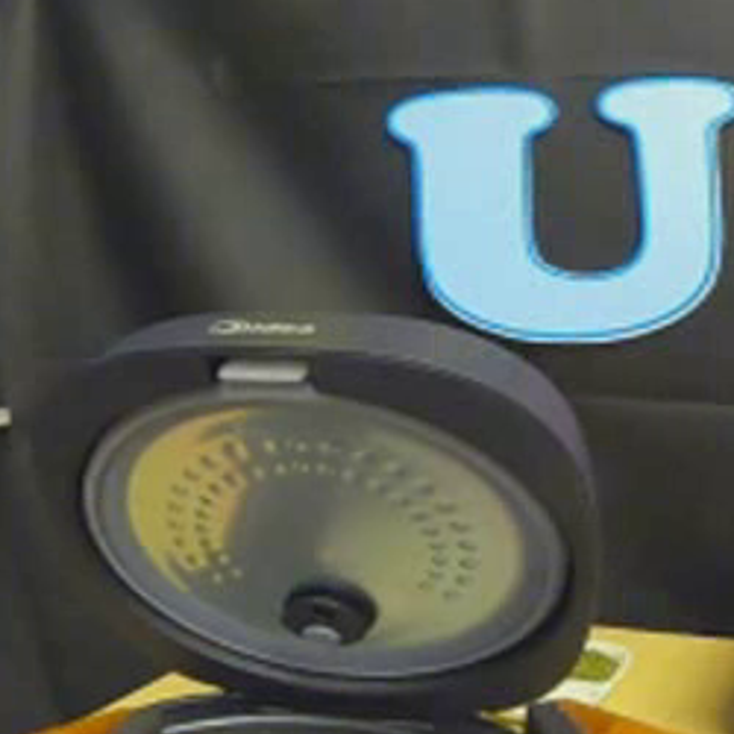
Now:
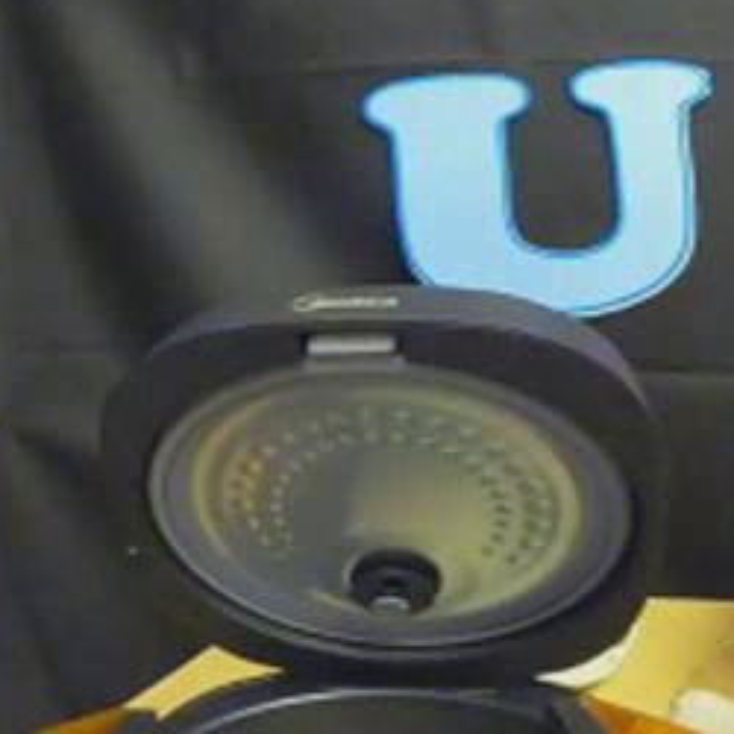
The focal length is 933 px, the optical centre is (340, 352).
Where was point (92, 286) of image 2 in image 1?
[116, 292]
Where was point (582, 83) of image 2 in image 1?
[610, 100]
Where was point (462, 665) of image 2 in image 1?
[399, 698]
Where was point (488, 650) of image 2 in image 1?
[426, 685]
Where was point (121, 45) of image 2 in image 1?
[153, 53]
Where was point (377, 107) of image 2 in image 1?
[401, 120]
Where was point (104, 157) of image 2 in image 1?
[131, 164]
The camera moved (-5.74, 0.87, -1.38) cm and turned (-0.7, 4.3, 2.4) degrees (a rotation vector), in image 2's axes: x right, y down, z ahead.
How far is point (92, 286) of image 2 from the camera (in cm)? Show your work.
Same point in image 1: (116, 292)
Lens distortion: too large to triangulate
Estimated depth ≈ 107.0 cm
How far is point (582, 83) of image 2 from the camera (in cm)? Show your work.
Same point in image 1: (610, 100)
Lens distortion: too large to triangulate
Estimated depth ≈ 86.8 cm
